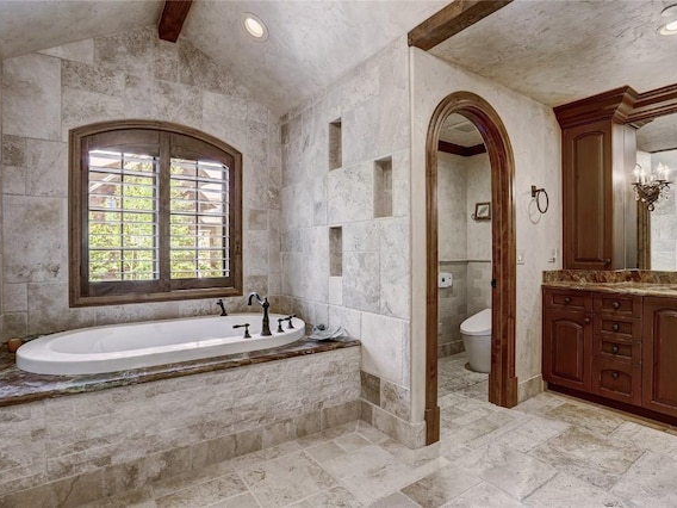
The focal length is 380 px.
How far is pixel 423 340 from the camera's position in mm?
2337

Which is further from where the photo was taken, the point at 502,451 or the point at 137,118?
the point at 137,118

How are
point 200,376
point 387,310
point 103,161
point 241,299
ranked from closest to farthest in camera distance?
point 200,376 < point 387,310 < point 103,161 < point 241,299

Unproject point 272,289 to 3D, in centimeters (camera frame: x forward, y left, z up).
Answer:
(370, 64, -34)

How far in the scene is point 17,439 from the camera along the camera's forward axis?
5.33 feet

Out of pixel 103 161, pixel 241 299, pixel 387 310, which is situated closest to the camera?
pixel 387 310

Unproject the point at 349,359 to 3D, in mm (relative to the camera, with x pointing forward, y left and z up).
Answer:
(2606, -77, -722)

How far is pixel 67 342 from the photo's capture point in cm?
252

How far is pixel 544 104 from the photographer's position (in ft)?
10.7

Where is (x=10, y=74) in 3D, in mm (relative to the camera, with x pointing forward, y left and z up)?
(2589, 2247, 1227)

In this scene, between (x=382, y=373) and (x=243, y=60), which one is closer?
(x=382, y=373)

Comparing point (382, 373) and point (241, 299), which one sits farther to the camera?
point (241, 299)

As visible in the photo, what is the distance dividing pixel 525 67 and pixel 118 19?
9.65ft

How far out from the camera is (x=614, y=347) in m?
2.81

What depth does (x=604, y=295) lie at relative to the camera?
2.86 metres

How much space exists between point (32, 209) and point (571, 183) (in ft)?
13.9

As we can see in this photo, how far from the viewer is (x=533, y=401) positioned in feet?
9.98

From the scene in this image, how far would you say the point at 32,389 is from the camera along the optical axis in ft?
5.59

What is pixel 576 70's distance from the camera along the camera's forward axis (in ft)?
8.74

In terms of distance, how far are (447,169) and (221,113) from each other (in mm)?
2584

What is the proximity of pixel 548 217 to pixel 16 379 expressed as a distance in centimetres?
377

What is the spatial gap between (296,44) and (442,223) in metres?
2.54

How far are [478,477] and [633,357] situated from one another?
160cm
